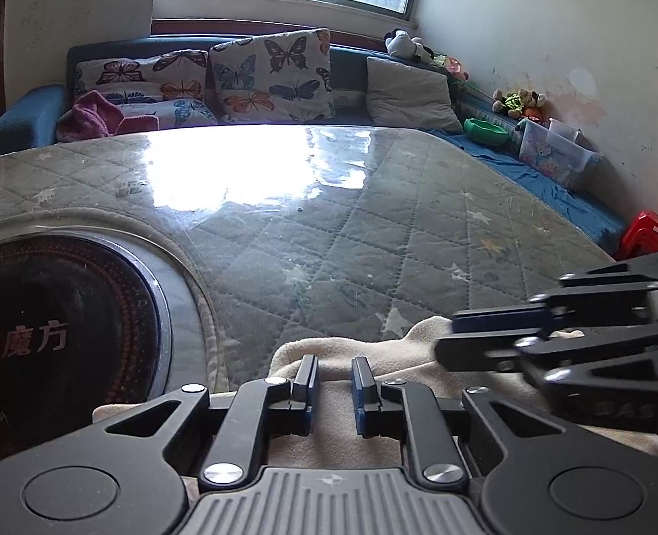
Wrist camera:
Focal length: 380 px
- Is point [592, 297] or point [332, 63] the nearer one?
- Point [592, 297].
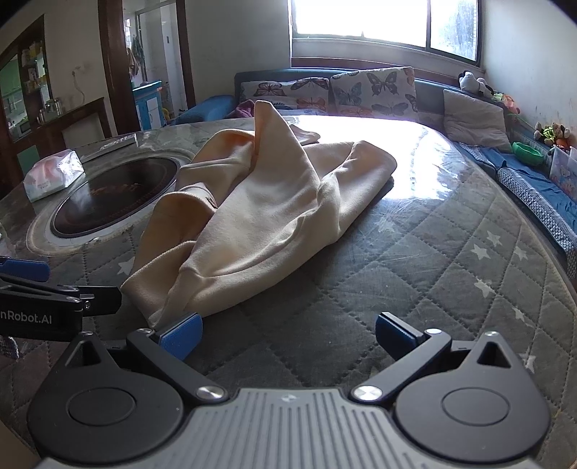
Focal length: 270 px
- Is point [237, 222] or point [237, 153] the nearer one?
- Point [237, 222].
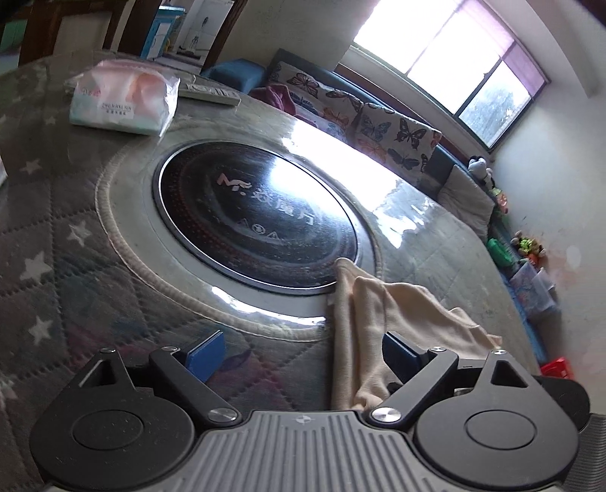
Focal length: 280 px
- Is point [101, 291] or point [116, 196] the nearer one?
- Point [101, 291].
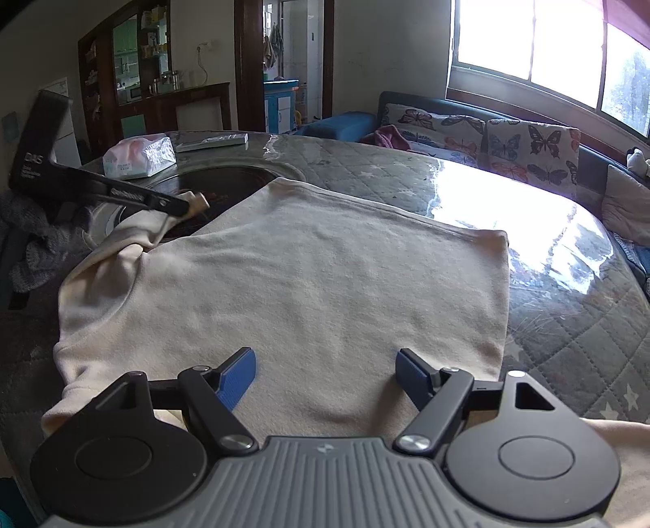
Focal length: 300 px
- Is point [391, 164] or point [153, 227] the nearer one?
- Point [153, 227].
